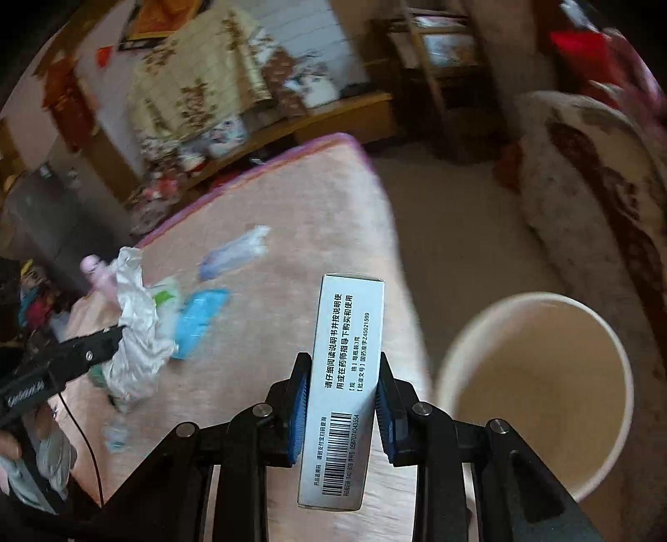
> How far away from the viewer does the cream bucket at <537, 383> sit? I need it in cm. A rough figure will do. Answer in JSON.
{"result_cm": 34}
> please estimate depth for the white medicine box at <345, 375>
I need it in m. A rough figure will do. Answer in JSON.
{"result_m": 0.10}
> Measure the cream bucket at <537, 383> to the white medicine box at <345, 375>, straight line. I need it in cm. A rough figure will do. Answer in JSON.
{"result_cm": 46}
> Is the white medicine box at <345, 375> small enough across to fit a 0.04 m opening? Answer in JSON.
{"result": true}
